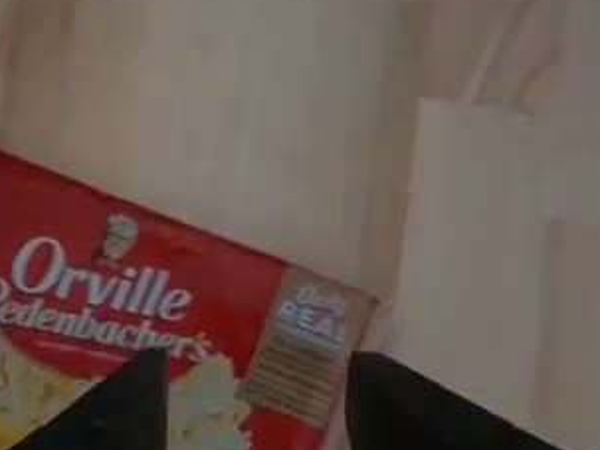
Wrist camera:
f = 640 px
how much farther pixel [464, 115] is than pixel [74, 345] (cm) = 5
Distance (pixel [377, 246], pixel [40, 56]) (cm) = 13
pixel [40, 56] depth estimate (cm) = 22
pixel [351, 149]–pixel [74, 345] distance (cm) = 12
pixel [355, 14] depth value (cm) = 24
pixel [363, 0] / pixel [464, 115] distance (cm) = 6
